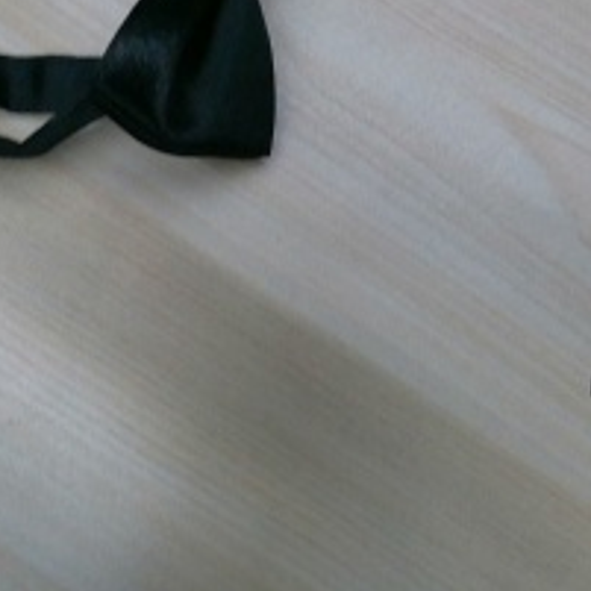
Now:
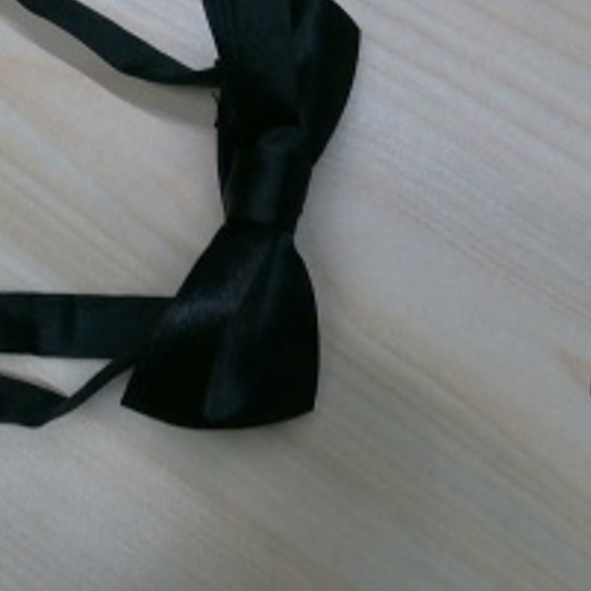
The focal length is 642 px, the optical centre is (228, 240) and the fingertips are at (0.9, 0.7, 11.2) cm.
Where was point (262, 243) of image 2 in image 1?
out of view
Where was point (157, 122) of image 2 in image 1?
out of view
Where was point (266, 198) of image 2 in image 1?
out of view
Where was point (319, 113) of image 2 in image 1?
out of view
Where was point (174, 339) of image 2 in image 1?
[123, 64]
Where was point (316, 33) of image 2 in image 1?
out of view
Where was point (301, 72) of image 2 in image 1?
out of view
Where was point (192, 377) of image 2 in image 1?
[151, 102]
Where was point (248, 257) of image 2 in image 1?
out of view
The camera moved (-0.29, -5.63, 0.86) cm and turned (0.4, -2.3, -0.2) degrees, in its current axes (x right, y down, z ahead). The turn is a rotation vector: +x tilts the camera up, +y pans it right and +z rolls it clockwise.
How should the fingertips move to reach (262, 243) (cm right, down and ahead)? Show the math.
Same point in image 1: out of view, so can't triangulate
Estimated depth ≈ 13.0 cm
Right of the camera = (x − centre x) × depth / focal length = (262 − 228) × 13.0 / 642 = 0.7 cm
Down from the camera = (y − centre y) × depth / focal length = (243 − 240) × 13.0 / 642 = 0.1 cm
Offset = (right, down, depth) − fingertips = (0.7, 0.1, 13.0) − (0.9, 0.7, 11.2) = (-0.2, -0.6, 1.8) cm
Between the fingers? no
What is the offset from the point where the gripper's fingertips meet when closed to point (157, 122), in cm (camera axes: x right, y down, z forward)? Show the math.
Same point in image 1: out of view, so can't triangulate
Estimated depth ≈ 15.4 cm
Right of the camera = (x − centre x) × depth / focal length = (157 − 228) × 15.4 / 642 = -1.7 cm
Down from the camera = (y − centre y) × depth / focal length = (122 − 240) × 15.4 / 642 = -2.8 cm
Offset = (right, down, depth) − fingertips = (-1.7, -2.8, 15.4) − (0.9, 0.7, 11.2) = (-2.6, -3.5, 4.2) cm
Between the fingers? no
